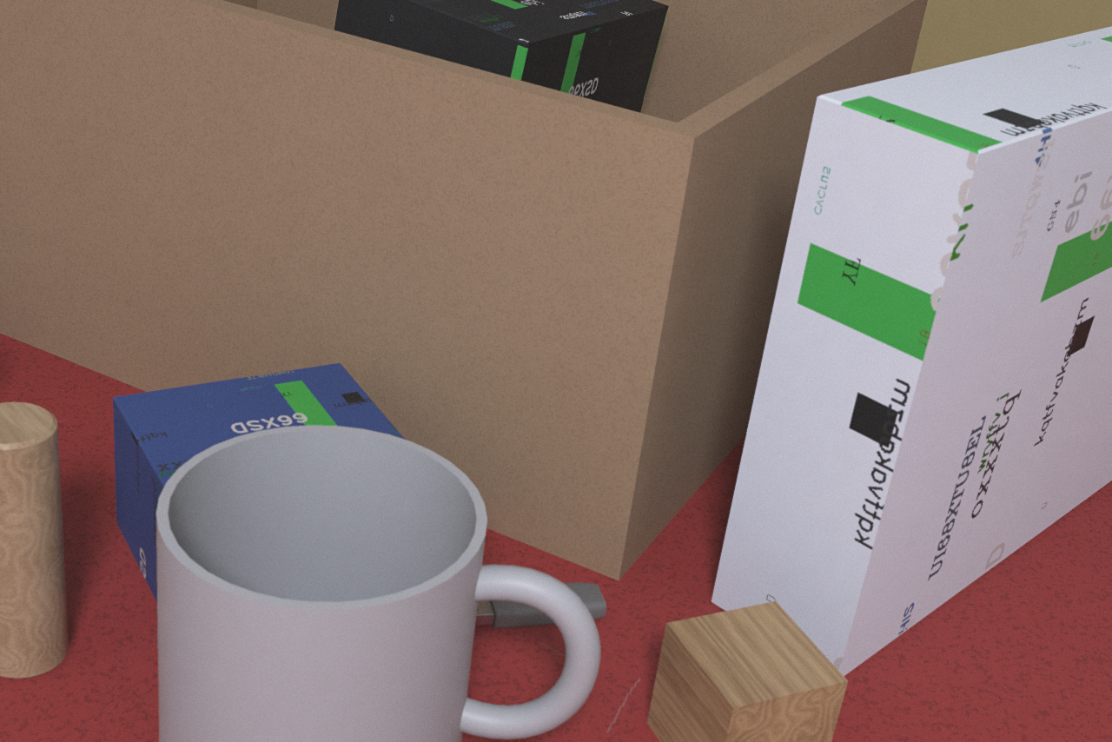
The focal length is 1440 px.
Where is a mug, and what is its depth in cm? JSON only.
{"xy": [339, 548], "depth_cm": 45.1}
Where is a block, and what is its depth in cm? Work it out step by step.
Position in the image: (744, 680)
Opposite edges: (657, 671), (838, 671)
Span in pixels = 838 - 657 = 181 px
Real span ≈ 5.6 cm
Depth = focal length × real span / span in pixels = 1440 × 5.6 / 181 = 44.6 cm
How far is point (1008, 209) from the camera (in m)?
0.431
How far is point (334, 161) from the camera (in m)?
0.514
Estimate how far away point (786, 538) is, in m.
0.487
